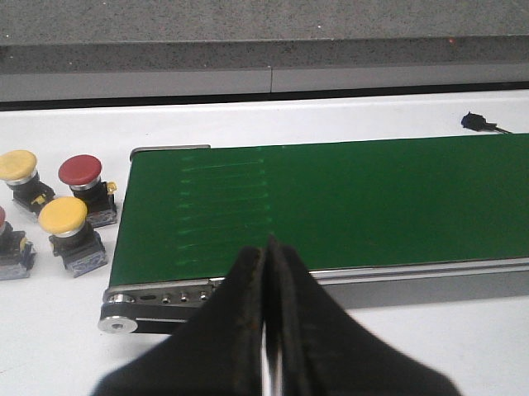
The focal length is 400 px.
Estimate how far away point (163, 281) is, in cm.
30.9
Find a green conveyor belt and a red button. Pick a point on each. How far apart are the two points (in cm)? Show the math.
Green conveyor belt: pixel (407, 201), depth ≈ 36.9 cm
Red button: pixel (79, 169), depth ≈ 38.0 cm
Gap across the image ≈ 30.3 cm
Depth gap = 38.0 - 36.9 = 1.1 cm
Total distance = sqrt(gap across the image^2 + depth gap^2) = sqrt(30.3^2 + 1.1^2) = 30.3 cm
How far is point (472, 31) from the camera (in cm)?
53.9
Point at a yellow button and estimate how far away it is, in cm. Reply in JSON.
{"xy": [63, 214], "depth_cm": 34.3}
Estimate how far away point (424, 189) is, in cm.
37.9
